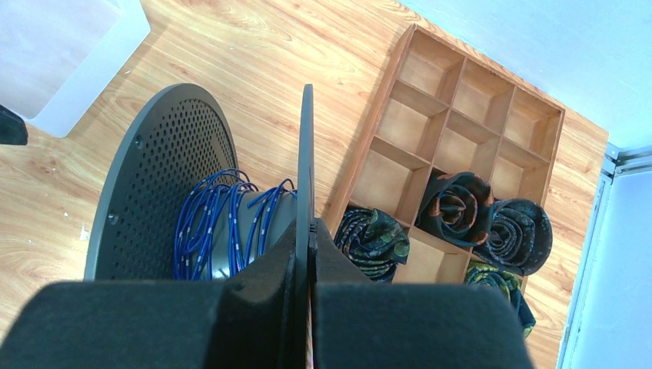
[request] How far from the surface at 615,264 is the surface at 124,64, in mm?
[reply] 776 mm
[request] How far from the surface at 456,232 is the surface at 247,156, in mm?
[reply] 267 mm
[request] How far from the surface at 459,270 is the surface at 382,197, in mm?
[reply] 130 mm
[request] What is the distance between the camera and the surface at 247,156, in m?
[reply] 0.406 m
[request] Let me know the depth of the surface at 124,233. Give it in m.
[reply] 0.114 m
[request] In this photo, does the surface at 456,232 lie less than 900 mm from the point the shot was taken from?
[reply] Yes
